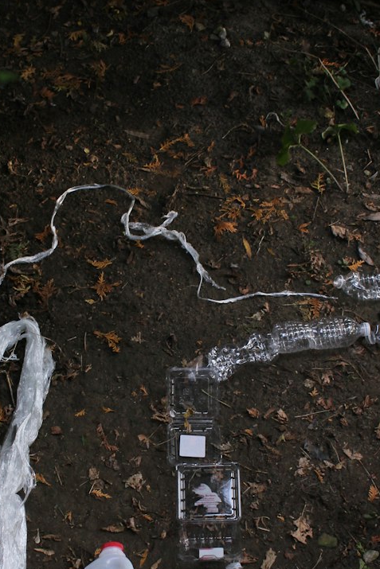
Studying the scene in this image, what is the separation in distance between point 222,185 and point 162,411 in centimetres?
133

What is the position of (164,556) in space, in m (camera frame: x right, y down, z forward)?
(-0.11, 1.22, 3.23)

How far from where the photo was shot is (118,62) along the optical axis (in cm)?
446

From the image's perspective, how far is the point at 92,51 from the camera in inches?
176

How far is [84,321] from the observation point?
3.74 m

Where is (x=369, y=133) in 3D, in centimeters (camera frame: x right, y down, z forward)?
(100, -84, 442)

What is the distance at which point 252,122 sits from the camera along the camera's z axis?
4.35 m

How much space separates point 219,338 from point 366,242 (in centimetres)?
99

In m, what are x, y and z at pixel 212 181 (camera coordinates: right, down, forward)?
(0.12, -0.55, 4.18)

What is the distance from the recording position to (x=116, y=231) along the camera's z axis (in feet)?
13.1

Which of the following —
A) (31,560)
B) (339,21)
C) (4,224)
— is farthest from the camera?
(339,21)

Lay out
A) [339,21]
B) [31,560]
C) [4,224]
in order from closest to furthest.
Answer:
[31,560]
[4,224]
[339,21]

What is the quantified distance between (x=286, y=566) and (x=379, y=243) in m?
1.78

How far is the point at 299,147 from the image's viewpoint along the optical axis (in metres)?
4.31

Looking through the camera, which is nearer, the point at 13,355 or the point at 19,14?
the point at 13,355

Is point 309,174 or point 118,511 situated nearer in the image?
point 118,511

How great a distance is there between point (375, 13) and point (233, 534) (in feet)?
10.8

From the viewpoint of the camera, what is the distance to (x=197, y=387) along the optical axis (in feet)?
11.9

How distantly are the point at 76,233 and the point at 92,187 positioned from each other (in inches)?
11.5

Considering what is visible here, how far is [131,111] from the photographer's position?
4.33 meters

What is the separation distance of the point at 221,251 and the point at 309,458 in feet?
3.87

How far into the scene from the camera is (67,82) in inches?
171

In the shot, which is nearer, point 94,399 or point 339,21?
point 94,399
